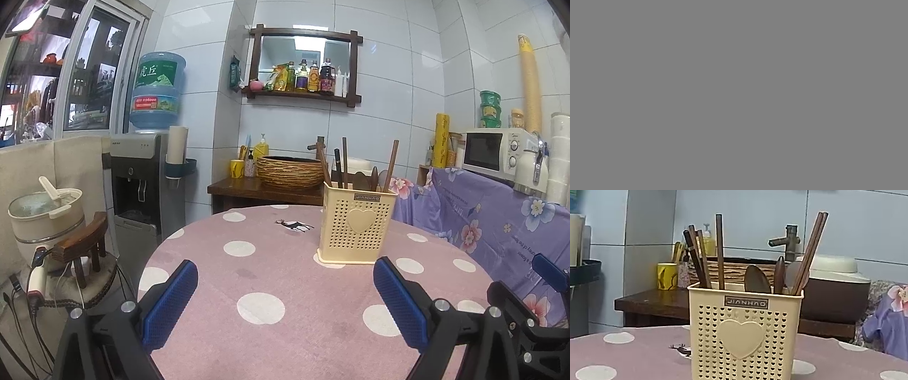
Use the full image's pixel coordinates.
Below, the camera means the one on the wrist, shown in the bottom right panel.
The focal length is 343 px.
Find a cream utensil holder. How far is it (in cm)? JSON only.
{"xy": [744, 347], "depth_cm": 41.9}
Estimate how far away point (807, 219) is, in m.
1.40
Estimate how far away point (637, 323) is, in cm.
115.7
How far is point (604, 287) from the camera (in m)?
1.16
